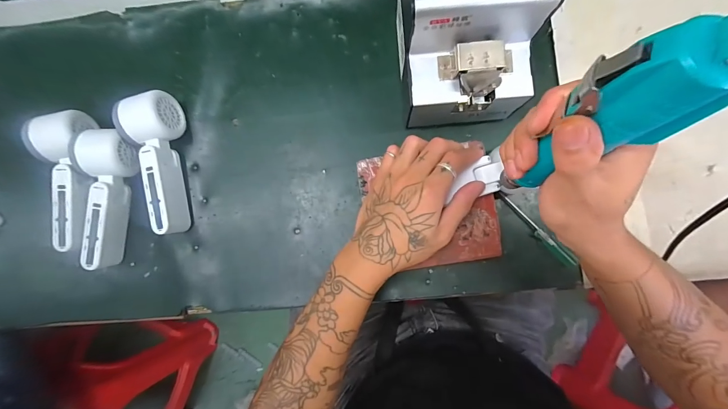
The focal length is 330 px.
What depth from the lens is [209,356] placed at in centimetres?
111.6

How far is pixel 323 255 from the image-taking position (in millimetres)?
408

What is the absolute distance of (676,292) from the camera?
0.260 meters

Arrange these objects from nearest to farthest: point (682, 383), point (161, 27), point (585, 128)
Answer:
1. point (585, 128)
2. point (682, 383)
3. point (161, 27)

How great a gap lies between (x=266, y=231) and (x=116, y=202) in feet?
0.595

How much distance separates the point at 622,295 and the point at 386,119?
0.976ft

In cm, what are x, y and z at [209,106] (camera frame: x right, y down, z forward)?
(-20.1, -12.8, 42.4)

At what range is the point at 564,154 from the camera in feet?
0.615

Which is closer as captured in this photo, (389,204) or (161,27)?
(389,204)

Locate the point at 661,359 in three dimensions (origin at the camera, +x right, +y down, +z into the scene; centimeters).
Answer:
(25.9, 13.5, 28.4)

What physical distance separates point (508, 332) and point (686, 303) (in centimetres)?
28.3

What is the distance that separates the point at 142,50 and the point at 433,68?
391 millimetres

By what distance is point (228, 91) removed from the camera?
42.7 cm

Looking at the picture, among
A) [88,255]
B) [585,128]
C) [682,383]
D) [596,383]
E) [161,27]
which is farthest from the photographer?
[596,383]

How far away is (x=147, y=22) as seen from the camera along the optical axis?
17.09 inches

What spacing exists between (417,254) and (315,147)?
0.195m

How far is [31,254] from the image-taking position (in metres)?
0.493

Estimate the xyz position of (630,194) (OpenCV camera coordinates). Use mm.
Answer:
(174, -6, 212)

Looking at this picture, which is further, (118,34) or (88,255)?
(118,34)

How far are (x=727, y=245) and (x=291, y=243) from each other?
1.682 ft

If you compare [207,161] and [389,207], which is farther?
[207,161]

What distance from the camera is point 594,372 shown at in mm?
931

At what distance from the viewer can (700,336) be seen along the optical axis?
264 millimetres
